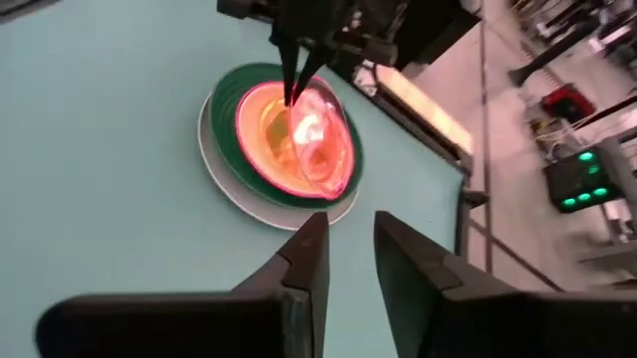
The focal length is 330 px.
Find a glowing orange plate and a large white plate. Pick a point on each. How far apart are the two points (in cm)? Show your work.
Glowing orange plate: pixel (293, 148), depth ≈ 48.2 cm
Large white plate: pixel (286, 218), depth ≈ 43.8 cm
Difference across the image ≈ 9.8 cm
Depth difference = 48.2 - 43.8 = 4.4 cm
Straight-line distance = √(difference across the image² + depth difference²) = √(9.8² + 4.4²) = 10.7 cm
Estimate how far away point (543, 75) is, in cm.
441.1
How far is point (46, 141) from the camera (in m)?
0.340
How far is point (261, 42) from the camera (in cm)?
59.2
